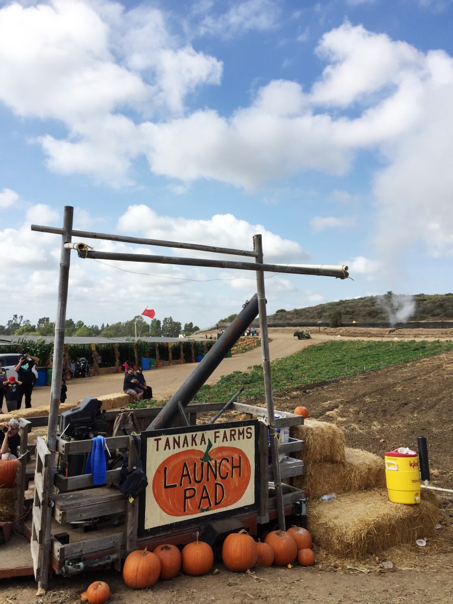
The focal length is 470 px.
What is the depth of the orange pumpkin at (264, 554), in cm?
643.4
